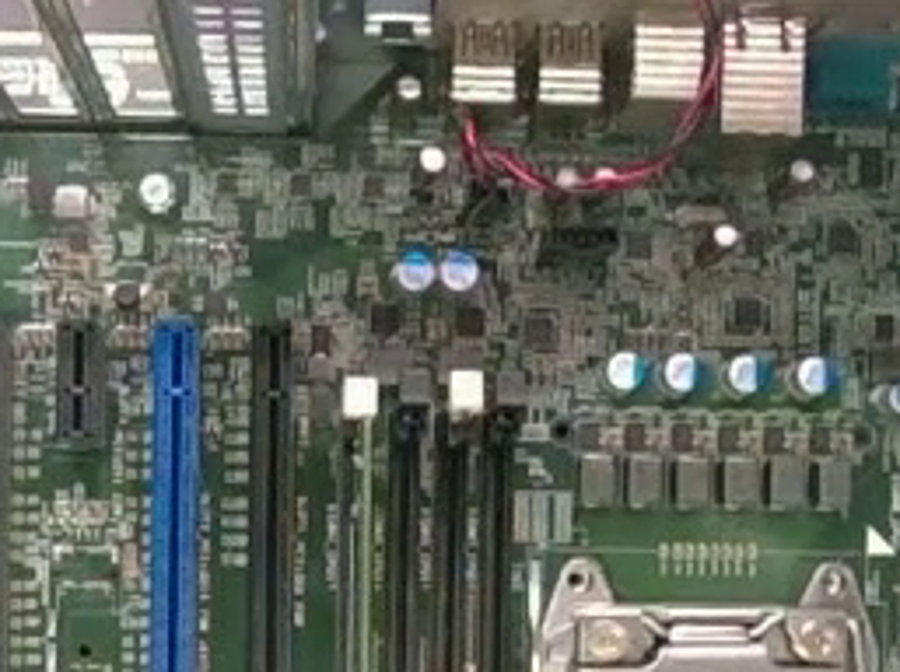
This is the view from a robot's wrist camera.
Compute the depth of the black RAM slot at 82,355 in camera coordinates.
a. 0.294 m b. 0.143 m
a
